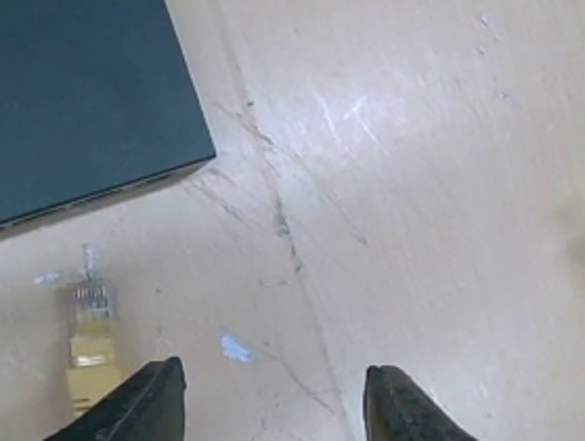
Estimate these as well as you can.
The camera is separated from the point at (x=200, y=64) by 8.7 in.
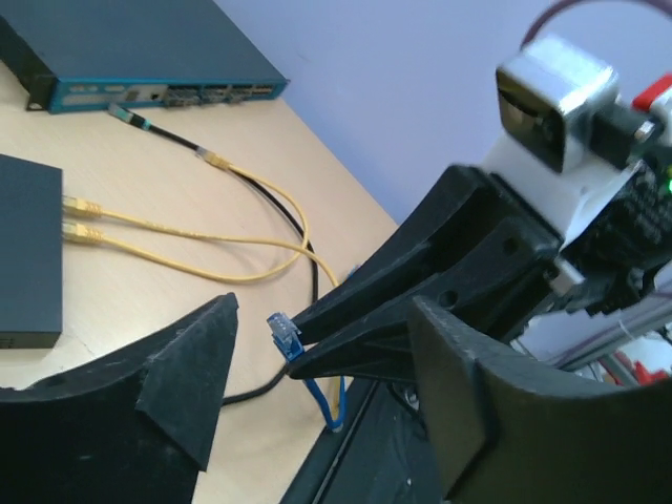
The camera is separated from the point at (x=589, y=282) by 9.3 in.
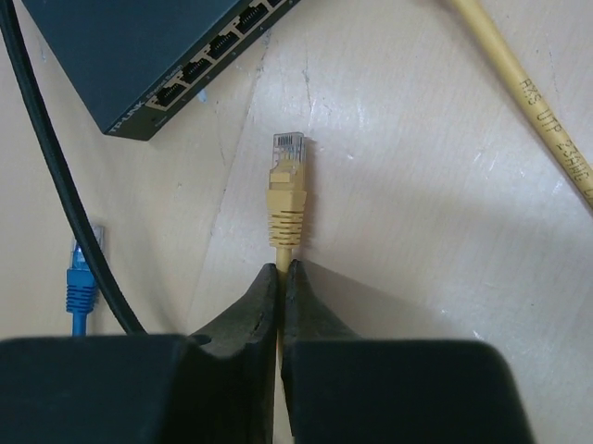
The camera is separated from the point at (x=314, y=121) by 5.7 in.
